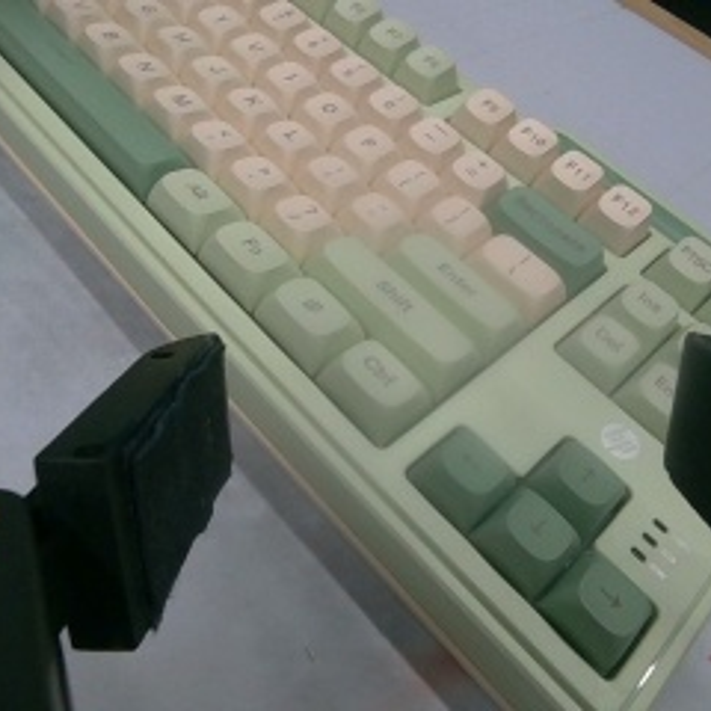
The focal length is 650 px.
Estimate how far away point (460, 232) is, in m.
0.182
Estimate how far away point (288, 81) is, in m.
0.206
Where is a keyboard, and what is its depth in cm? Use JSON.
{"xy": [445, 282], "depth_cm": 16.8}
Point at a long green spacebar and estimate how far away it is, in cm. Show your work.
Pixel: (119, 131)
Opposite edges: (52, 103), (90, 65)
Size in the image = √((90 - 52)² + (103 - 65)²) = 54 px
Physical size ≈ 1.6 cm
Distance = focal length · physical size / size in the image = 650 · 1.6 / 54 = 19.3 cm
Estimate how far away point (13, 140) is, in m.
0.190
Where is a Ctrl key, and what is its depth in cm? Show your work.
Pixel: (365, 380)
Opposite edges: (344, 354), (407, 425)
Size in the image = √((407 - 344)² + (425 - 354)²) = 95 px
Physical size ≈ 2.2 cm
Distance = focal length · physical size / size in the image = 650 · 2.2 / 95 = 15.1 cm
